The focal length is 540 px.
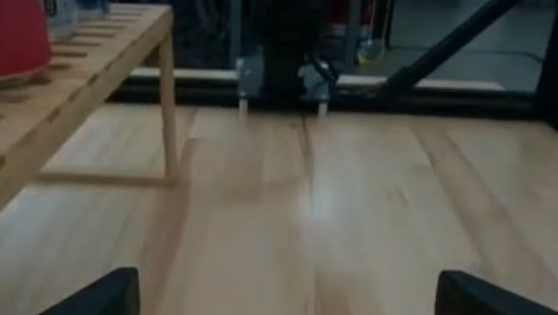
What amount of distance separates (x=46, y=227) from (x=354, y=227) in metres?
0.268

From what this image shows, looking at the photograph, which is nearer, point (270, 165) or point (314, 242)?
point (314, 242)

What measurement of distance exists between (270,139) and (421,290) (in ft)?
1.009

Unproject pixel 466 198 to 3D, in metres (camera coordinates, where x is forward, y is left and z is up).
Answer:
(0.545, -0.185, -0.042)

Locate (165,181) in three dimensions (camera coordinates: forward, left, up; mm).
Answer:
(535, 114, -25)

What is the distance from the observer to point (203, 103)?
77.0cm

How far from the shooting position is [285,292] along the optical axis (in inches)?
15.39

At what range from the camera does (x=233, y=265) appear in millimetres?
416

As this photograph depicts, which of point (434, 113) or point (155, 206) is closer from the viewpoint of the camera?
point (155, 206)

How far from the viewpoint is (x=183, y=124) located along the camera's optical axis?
2.258 ft

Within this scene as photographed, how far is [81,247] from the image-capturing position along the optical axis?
42.8cm

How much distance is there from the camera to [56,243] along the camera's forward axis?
42.8 cm

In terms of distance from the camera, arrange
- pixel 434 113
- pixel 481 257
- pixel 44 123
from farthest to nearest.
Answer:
pixel 434 113 → pixel 481 257 → pixel 44 123

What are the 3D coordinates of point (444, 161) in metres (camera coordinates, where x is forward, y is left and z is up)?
(0.626, -0.187, -0.006)

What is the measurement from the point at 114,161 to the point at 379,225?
28.8 cm

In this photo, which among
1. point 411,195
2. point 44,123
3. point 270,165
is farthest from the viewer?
point 270,165

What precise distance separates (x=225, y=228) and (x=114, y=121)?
29.3cm

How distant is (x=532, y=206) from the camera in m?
0.533

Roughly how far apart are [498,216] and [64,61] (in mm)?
402

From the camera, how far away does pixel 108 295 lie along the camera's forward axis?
0.085 meters

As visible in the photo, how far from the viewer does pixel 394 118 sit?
29.60 inches

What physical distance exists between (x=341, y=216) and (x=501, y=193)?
7.09 inches
